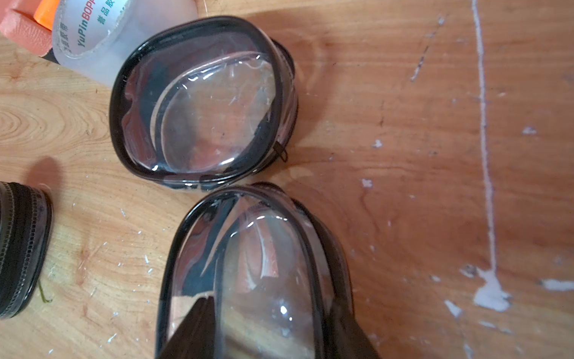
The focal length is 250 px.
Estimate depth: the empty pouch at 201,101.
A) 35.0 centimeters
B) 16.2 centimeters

B) 16.2 centimeters

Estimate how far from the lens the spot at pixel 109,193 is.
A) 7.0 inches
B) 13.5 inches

A) 7.0 inches

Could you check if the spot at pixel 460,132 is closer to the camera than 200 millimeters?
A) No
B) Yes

B) Yes

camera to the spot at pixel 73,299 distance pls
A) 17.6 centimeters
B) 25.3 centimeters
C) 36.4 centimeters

A) 17.6 centimeters

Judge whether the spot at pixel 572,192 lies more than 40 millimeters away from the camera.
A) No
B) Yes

B) Yes

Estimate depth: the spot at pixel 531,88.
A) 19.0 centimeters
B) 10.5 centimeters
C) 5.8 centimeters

B) 10.5 centimeters

